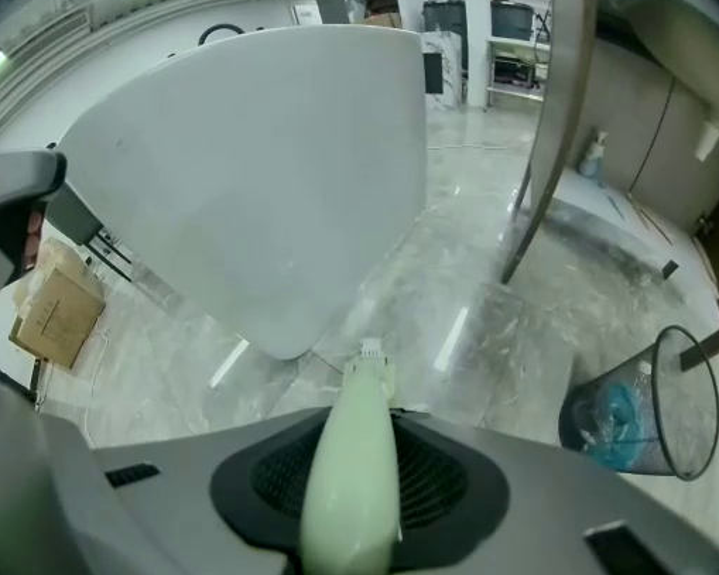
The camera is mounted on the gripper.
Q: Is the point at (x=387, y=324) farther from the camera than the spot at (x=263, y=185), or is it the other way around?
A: The point at (x=387, y=324) is further away.
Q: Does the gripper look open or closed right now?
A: It can't be clearly told
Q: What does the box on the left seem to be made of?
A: Brown cardboard
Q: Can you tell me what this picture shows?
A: A wide-angle view from a robot or gripper camera shows a pale green tapered part pointing over a shiny marbled floor, with a large white panel ahead, a cardboard box on the left and a mesh bin on the right.
